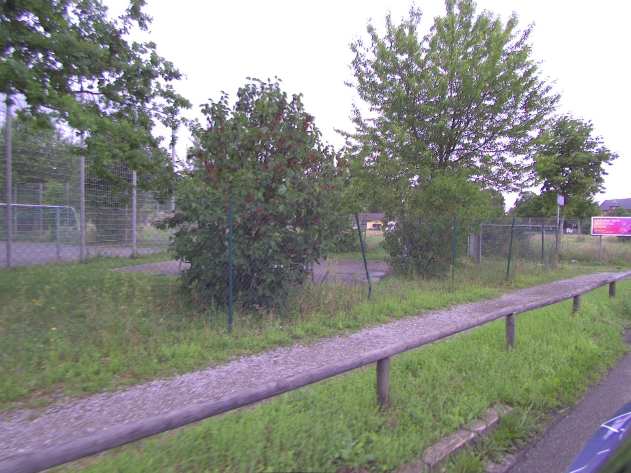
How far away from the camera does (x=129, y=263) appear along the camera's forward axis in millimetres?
13546

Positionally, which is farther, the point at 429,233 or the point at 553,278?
the point at 553,278

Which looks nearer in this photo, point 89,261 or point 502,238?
point 89,261

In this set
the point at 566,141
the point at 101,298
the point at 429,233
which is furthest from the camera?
the point at 566,141

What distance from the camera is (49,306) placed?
612 centimetres

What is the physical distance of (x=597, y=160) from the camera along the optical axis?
63.3 feet

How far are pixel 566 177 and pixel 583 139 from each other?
2.27m

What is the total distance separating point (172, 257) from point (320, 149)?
3.82m

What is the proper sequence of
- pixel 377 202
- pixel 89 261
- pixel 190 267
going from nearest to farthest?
pixel 190 267
pixel 377 202
pixel 89 261

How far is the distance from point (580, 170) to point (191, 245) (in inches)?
743

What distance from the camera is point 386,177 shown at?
470 inches

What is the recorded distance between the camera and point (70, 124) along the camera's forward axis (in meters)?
5.24

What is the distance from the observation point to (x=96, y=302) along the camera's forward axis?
6830 millimetres

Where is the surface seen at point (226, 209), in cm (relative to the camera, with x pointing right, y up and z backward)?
(-123, 36, -534)

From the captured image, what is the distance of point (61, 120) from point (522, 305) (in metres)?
8.88

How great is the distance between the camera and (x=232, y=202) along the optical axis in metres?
5.78

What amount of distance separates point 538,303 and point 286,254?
221 inches

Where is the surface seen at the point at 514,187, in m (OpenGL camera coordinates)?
(7.44, 1.79, -15.04)

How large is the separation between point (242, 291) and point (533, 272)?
31.5 ft

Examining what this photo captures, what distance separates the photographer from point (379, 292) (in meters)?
8.72

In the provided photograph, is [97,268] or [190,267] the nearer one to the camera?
[190,267]

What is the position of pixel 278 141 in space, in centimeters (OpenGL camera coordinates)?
(-60, 145, -620)

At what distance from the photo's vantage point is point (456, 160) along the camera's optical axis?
14990mm
